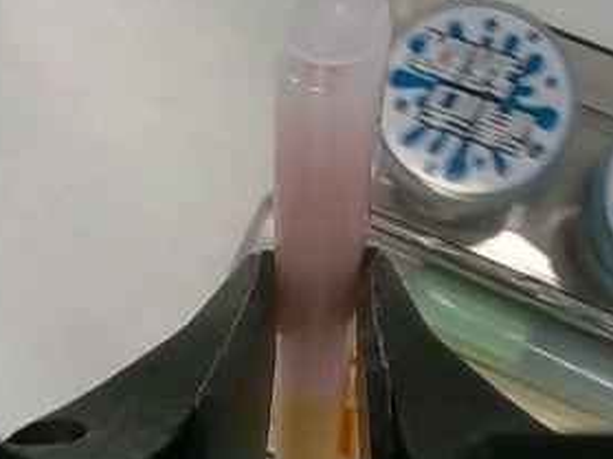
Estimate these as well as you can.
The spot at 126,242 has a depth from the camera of 34 cm.
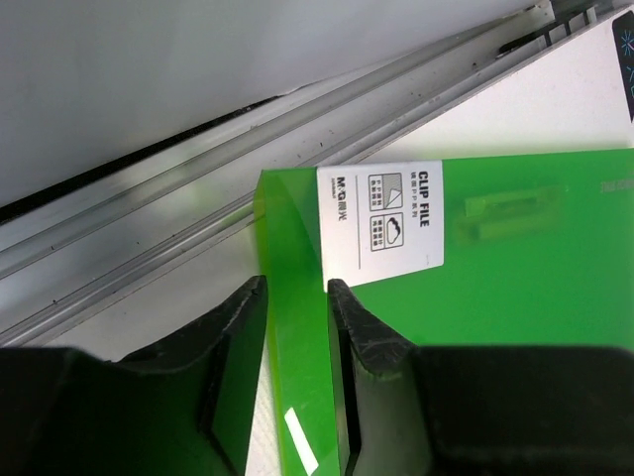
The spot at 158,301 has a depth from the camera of 14 cm.
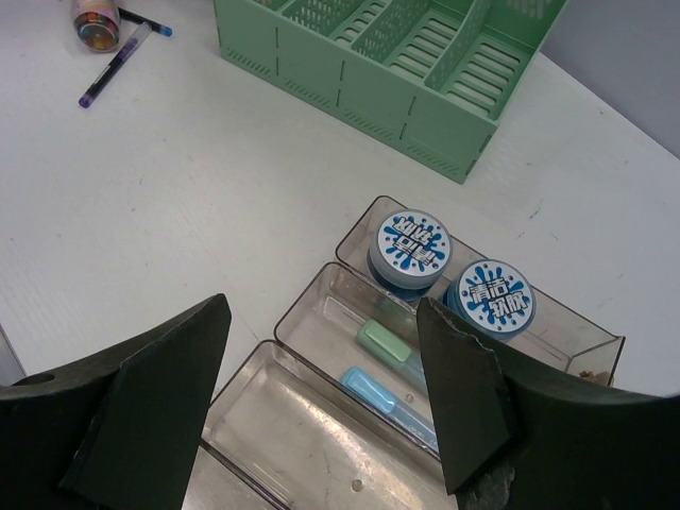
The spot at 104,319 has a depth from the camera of 34 cm.
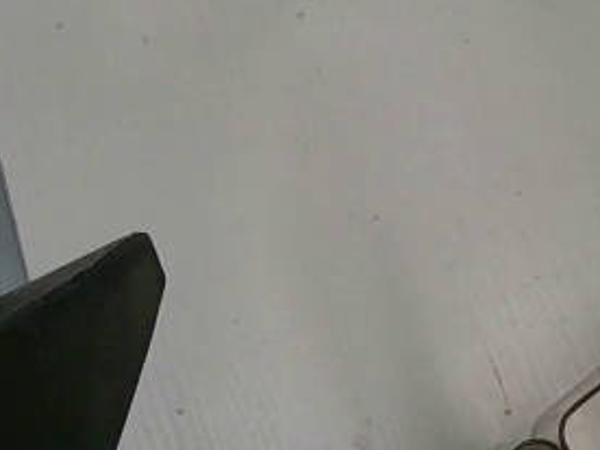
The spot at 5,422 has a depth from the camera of 11 cm.
